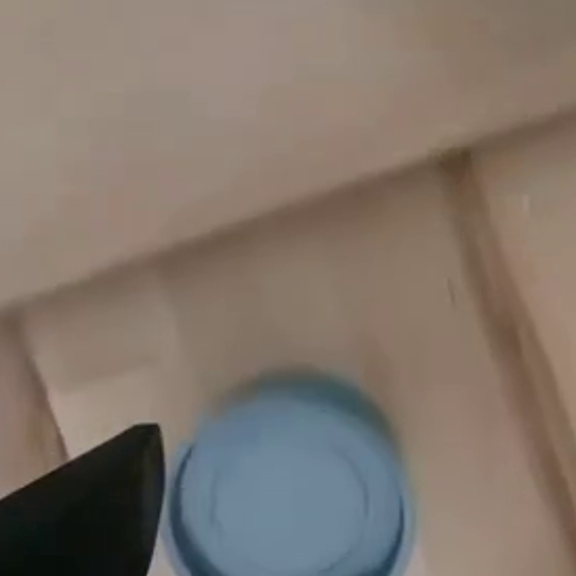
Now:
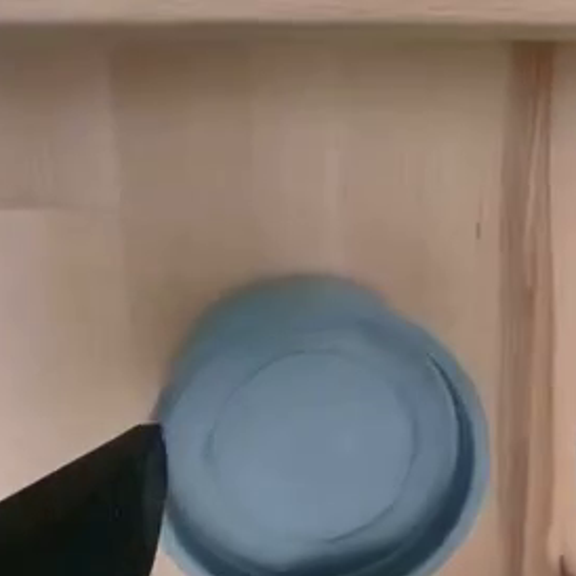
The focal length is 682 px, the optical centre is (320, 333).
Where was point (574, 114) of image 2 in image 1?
[499, 183]
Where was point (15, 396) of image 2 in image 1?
hidden
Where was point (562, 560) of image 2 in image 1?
out of view
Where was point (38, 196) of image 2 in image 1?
[134, 362]
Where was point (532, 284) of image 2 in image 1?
[511, 322]
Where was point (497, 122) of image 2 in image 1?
[438, 210]
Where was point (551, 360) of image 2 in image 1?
[550, 378]
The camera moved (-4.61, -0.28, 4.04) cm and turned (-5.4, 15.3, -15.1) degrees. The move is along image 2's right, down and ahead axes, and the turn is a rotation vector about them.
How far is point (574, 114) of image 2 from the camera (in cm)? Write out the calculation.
Match in image 1: (499, 183)
Lens distortion: small
Corrected for the turn = (499, 183) rotated by (5.4, -15.3, 15.1) degrees = (357, 150)
Disparity in x = 357 − 574 = -217 px
Pixels from centre = 357 − 320 = 37 px
Depth = (focal length × move right − pixels from centre × move ahead) ÷ disparity = (682 × (-4.61) − 37 × 4.04) ÷ (-217) = (-3144.02 − 149.48) ÷ (-217) = -3293.5 ÷ (-217) = 15.2 cm
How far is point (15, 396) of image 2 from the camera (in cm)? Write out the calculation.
Match in image 1: hidden, so can't triangulate
Depth ≈ 14.7 cm
